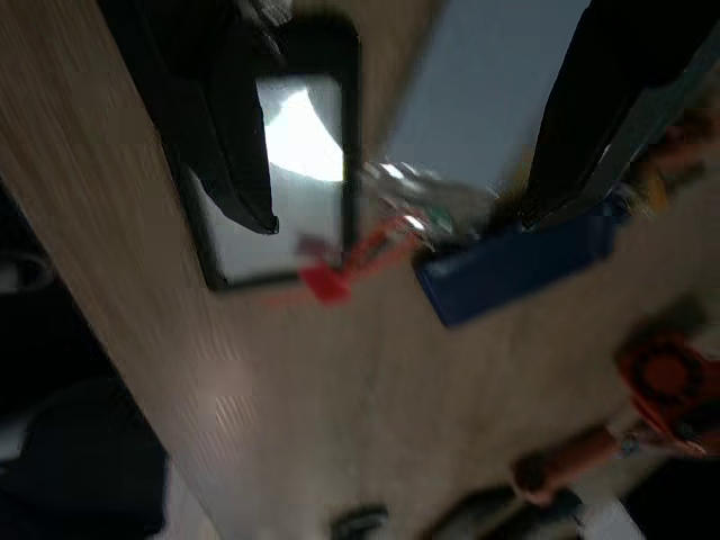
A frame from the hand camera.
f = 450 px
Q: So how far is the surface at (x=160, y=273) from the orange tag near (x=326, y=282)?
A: 0.080 m.
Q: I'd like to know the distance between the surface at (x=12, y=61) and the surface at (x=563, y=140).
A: 0.150 m.
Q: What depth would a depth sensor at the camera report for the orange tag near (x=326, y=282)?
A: 0.232 m.
